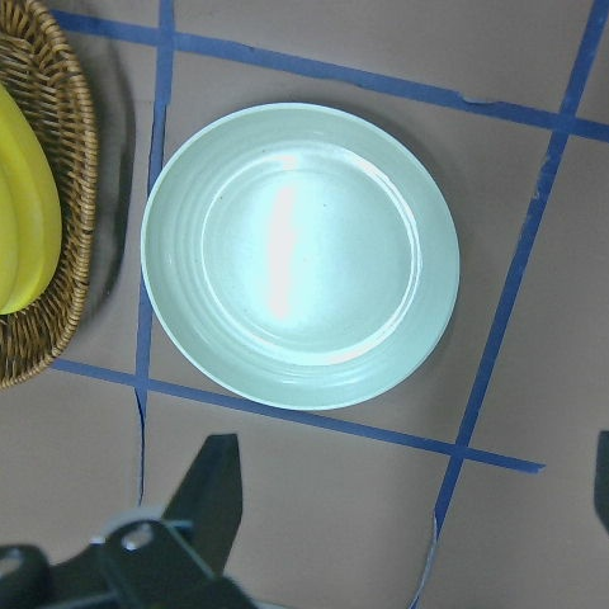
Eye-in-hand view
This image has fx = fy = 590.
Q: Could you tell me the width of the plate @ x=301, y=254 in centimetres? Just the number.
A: 19.7
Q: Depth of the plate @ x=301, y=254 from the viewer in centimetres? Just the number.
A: 38.4
